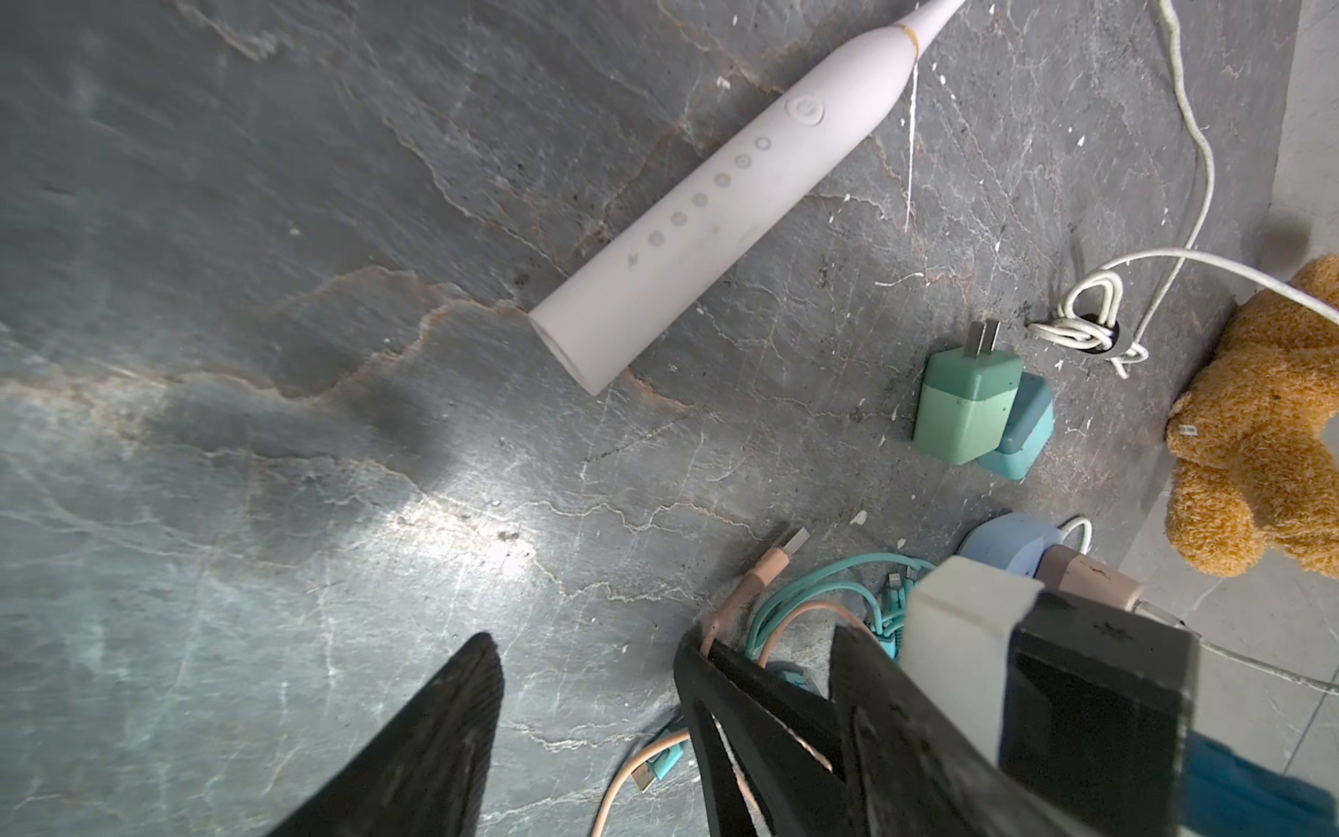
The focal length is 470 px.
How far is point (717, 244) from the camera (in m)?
0.118
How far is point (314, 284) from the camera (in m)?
0.097
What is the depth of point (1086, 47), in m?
0.222
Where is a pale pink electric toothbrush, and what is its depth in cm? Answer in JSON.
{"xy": [724, 210], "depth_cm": 11.6}
